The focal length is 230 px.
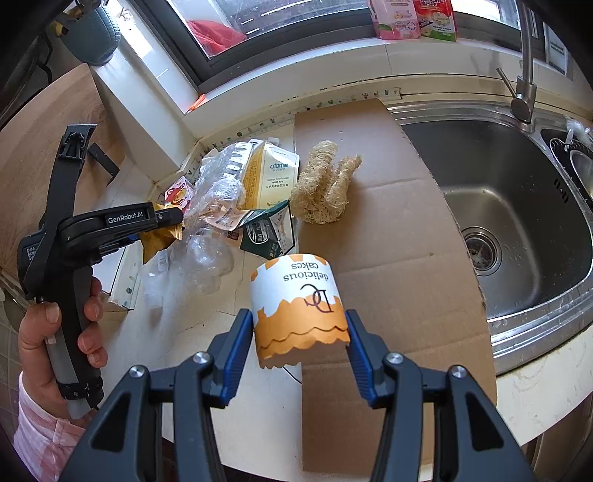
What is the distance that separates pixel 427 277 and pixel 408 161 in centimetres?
15.0

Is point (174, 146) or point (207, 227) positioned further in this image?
point (174, 146)

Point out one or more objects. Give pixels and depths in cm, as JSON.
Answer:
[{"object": "cardboard sheet", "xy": [389, 222], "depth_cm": 20.8}]

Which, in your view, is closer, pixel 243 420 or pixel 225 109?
pixel 243 420

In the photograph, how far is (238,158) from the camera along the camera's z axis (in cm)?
26.4

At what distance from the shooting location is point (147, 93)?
11.37 inches

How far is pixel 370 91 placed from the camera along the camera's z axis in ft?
1.099

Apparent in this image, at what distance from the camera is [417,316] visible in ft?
0.524

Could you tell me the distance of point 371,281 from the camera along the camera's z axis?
0.618ft

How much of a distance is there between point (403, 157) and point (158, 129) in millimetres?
430

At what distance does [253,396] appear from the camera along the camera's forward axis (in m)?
0.181

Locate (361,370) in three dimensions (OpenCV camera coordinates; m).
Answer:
(0.026, 0.047, 0.080)

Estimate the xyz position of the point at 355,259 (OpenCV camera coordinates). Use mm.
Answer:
(53, 5, 203)

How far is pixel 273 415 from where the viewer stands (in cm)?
16.6

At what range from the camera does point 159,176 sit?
40.5 cm

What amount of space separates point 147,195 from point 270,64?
39.0 centimetres

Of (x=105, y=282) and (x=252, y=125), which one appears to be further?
(x=252, y=125)

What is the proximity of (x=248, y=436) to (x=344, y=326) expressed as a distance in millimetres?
168
